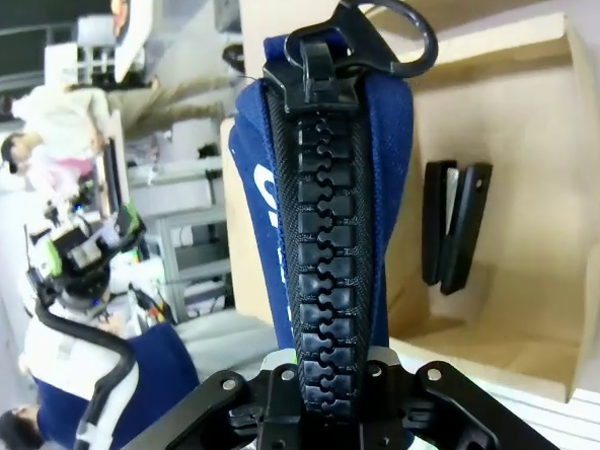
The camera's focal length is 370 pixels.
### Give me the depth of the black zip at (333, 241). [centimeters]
8.6 centimeters

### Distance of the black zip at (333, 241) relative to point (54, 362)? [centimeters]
52.1 centimeters

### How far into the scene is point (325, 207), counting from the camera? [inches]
3.4 inches

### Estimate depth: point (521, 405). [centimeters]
28.5 centimeters

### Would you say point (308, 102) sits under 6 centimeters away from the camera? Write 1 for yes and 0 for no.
0

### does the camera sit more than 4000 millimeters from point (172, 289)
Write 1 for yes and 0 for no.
0

